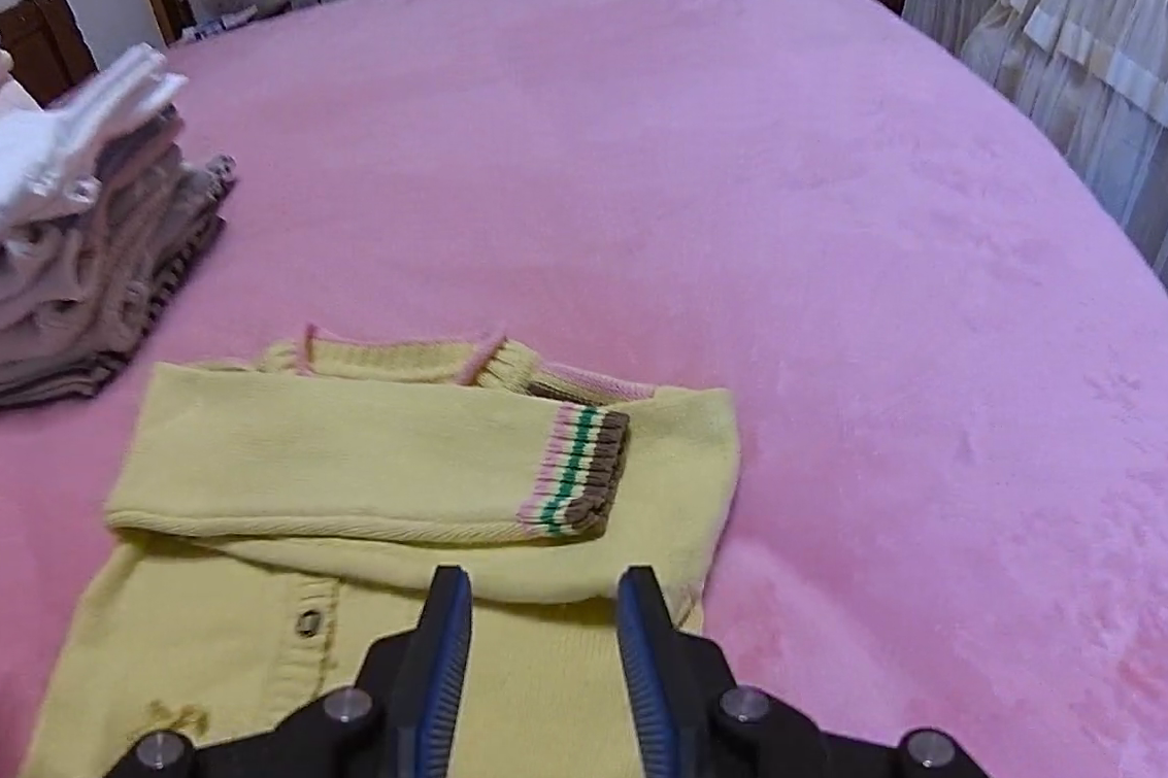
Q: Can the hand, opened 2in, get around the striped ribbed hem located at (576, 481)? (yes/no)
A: yes
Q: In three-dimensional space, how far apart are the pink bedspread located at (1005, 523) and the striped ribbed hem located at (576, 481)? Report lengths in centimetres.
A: Approximately 20.7cm.
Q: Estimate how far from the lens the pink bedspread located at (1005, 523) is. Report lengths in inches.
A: It's 9.2in away.
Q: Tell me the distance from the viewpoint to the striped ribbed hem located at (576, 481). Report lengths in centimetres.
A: Approximately 27.4cm.
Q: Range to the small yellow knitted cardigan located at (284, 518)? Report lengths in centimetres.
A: 27.4cm from the camera.
